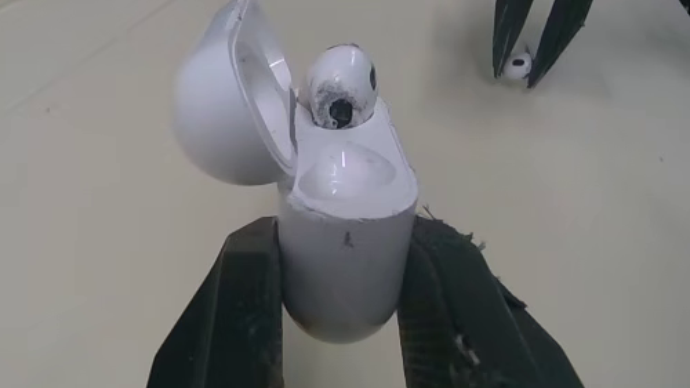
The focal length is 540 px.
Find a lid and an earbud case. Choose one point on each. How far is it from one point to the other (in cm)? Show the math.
Lid: at (235, 95), depth ≈ 7.3 cm
Earbud case: at (345, 181), depth ≈ 7.6 cm
Gap in the image plane ≈ 1.9 cm
Depth gap = 7.6 - 7.3 = 0.3 cm
Distance = √(gap in the image plane² + depth gap²) = √(1.9² + 0.3²) = 1.9 cm
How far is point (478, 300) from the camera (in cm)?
6.7
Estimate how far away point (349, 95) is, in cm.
8.4
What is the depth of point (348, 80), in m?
0.085
